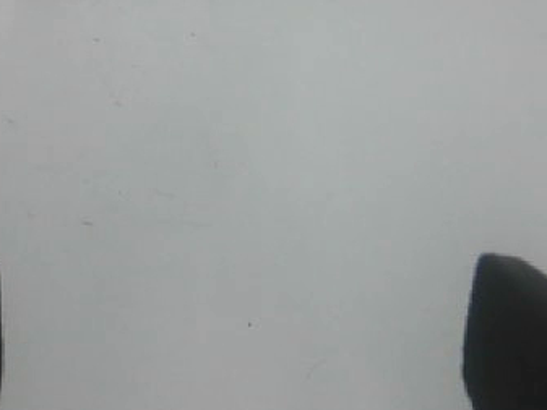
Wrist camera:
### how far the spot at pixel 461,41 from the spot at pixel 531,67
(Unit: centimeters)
around 4.4 cm

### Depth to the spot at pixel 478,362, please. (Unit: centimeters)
around 12.2 cm

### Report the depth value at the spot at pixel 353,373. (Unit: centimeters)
around 38.0 cm

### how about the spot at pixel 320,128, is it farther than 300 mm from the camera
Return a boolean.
true

